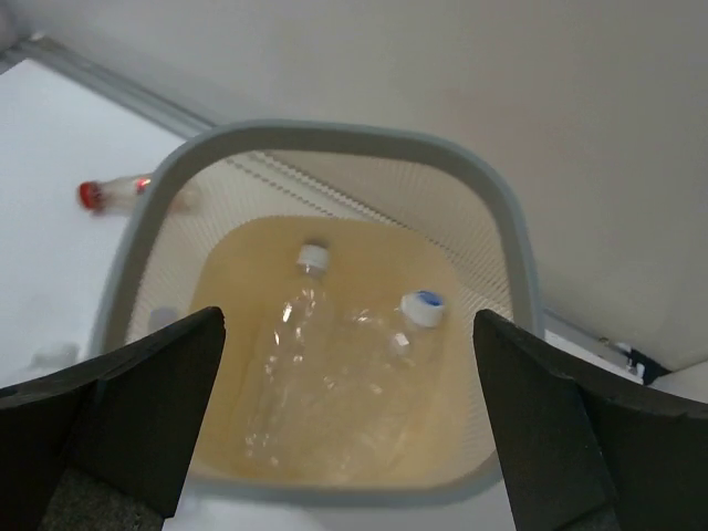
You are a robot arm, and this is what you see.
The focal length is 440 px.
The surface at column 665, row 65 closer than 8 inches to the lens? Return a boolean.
false
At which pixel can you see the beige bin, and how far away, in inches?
column 511, row 254, 11.6 inches
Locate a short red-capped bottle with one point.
column 111, row 190
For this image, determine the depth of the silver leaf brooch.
I can't spot any silver leaf brooch.
